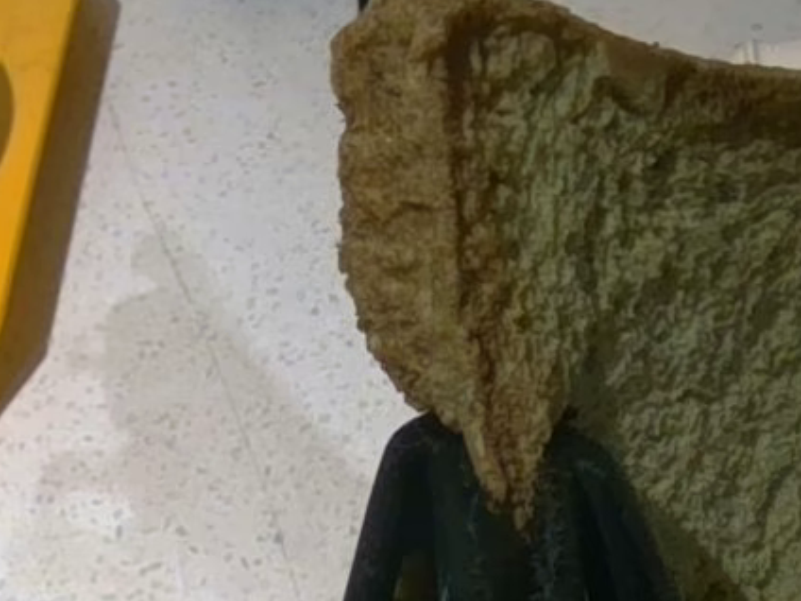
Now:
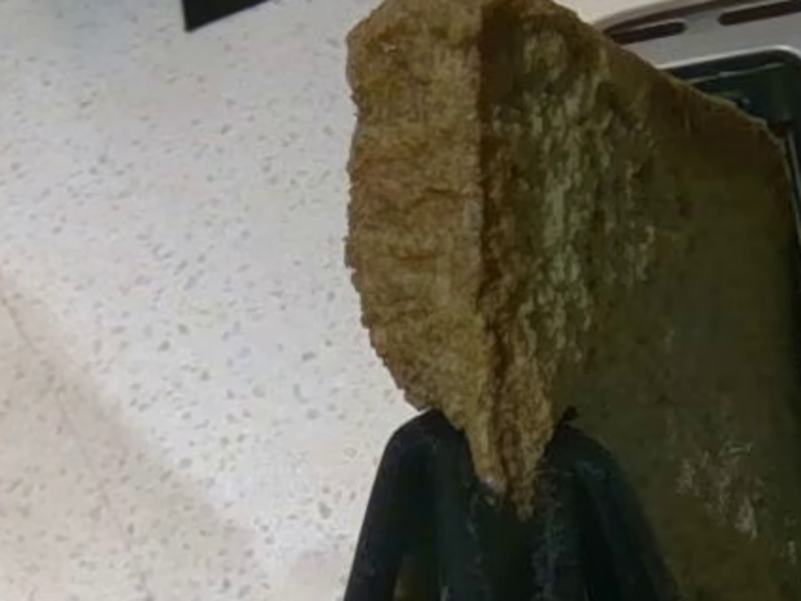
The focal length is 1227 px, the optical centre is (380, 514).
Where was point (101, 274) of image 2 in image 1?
[260, 240]
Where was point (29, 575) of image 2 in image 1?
[168, 501]
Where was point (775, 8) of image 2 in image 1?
out of view
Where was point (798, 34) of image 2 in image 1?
out of view
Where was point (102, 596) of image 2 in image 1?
[236, 527]
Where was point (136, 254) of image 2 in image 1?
[295, 226]
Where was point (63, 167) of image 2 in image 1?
[233, 138]
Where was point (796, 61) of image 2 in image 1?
out of view
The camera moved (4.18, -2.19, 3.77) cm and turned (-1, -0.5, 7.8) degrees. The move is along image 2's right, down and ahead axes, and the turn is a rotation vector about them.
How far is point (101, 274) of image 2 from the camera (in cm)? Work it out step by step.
In image 1: (260, 240)
Lens distortion: small
Without the rotation = (260, 240) rotated by (1, 0.5, -7.8) degrees = (233, 236)
Parallax in x = 233 - 101 = 132 px
Pixels from centre = 233 - 380 = -147 px
Depth = (focal length * move right - pixels from centre * move ahead) / parallax = (1227 * 4.18 - (-147) * 3.77) / 132 = (5128.86 - (-554.19)) / 132 = 5683.05 / 132 = 43.1 cm
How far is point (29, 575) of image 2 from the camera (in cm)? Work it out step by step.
In image 1: (168, 501)
Lens distortion: small
Without the rotation = (168, 501) rotated by (1, 0.5, -7.8) degrees = (178, 508)
Parallax in x = 178 - 29 = 149 px
Pixels from centre = 178 - 380 = -202 px
Depth = (focal length * move right - pixels from centre * move ahead) / parallax = (1227 * 4.18 - (-202) * 3.77) / 149 = (5128.86 - (-761.54)) / 149 = 5890.4 / 149 = 39.5 cm
